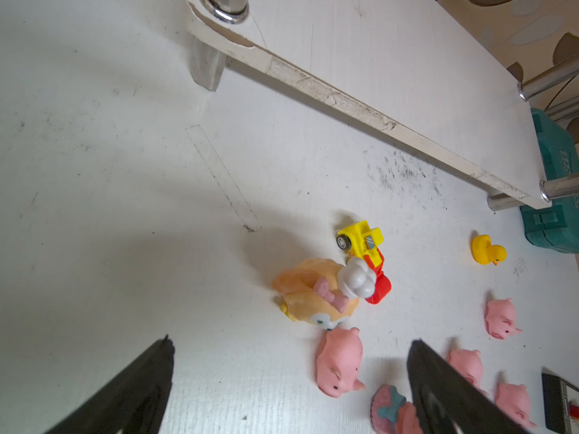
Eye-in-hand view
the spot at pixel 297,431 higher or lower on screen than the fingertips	lower
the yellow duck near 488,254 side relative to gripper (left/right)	right
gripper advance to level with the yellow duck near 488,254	208 mm
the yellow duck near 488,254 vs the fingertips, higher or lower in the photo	higher
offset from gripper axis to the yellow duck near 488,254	right by 268 mm; down by 103 mm
